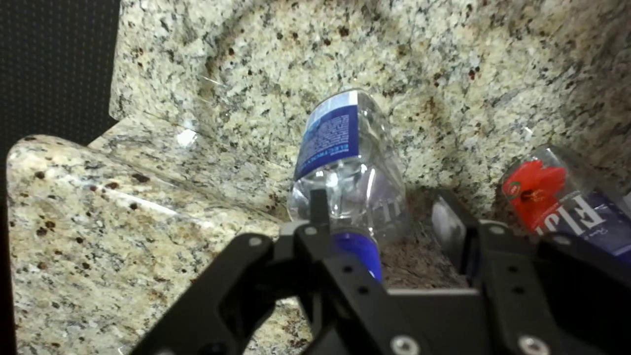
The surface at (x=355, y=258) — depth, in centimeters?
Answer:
Approximately 10.2 cm.
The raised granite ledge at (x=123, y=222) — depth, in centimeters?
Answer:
Approximately 23.4 cm.
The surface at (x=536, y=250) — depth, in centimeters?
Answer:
Approximately 12.1 cm.
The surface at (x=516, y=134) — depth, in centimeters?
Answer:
Approximately 30.5 cm.
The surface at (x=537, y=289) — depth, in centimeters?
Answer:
Approximately 9.0 cm.
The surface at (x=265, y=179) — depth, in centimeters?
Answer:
Approximately 31.0 cm.
